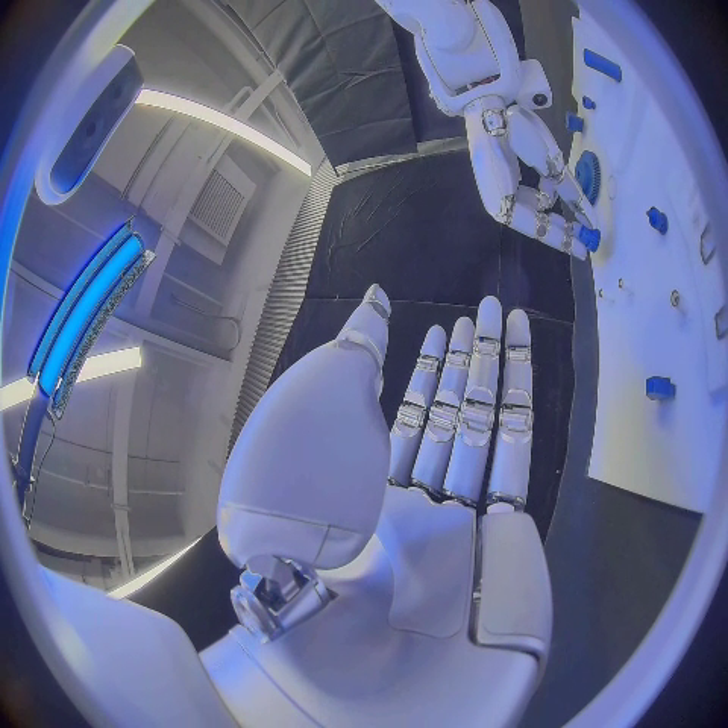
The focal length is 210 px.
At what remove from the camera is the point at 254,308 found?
5.143 ft

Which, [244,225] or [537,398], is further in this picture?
[244,225]

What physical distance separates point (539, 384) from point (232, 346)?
6.935 feet

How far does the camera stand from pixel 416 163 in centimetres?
96.6

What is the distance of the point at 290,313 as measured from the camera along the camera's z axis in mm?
1273

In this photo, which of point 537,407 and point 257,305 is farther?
point 257,305

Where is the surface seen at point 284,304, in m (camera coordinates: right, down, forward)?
(-0.575, -0.353, 1.335)

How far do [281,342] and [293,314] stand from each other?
0.167m

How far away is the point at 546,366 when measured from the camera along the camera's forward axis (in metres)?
0.533

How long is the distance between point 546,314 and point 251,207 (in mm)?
2793

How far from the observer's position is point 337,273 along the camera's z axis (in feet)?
3.512

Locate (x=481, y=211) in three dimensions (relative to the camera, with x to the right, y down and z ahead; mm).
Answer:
(507, -553, 727)

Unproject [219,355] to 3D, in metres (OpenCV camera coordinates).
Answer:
(-1.425, -0.091, 1.678)

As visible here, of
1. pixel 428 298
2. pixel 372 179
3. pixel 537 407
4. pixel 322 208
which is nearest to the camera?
pixel 537 407

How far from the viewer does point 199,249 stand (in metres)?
1.577

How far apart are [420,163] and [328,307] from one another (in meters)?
0.877

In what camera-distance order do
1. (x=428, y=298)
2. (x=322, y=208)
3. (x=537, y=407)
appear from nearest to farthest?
(x=537, y=407) < (x=428, y=298) < (x=322, y=208)

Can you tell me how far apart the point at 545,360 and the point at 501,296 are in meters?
0.243

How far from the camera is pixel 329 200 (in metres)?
1.256

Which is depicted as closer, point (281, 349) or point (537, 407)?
point (537, 407)

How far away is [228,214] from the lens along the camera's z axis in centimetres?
172.3

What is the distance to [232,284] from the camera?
5.913 ft

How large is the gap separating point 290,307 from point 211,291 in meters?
1.259
